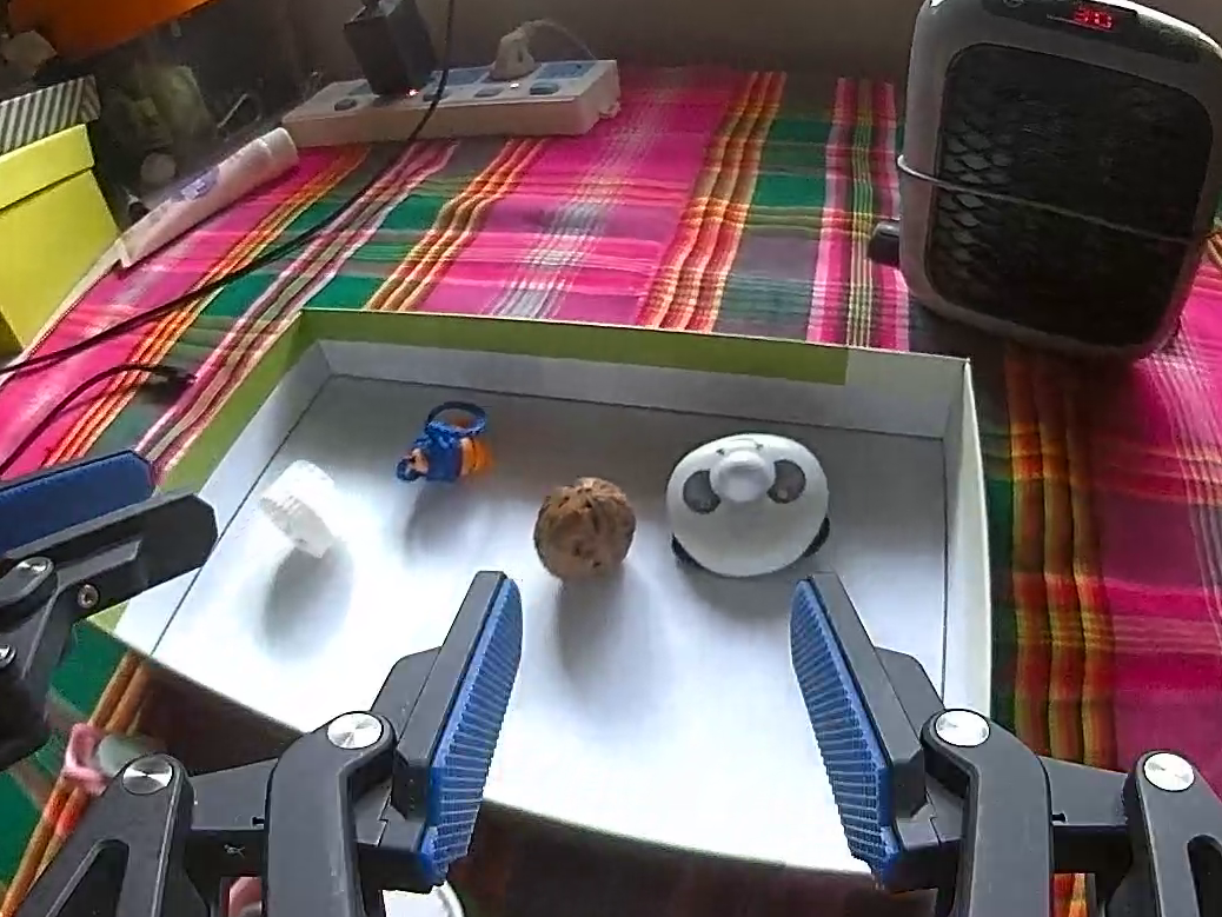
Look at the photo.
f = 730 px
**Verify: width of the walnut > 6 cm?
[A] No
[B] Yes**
[A]

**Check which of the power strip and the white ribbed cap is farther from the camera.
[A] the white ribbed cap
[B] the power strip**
[B]

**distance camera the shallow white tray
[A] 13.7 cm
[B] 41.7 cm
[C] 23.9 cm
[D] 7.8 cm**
[C]

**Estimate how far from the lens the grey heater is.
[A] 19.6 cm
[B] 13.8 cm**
[A]

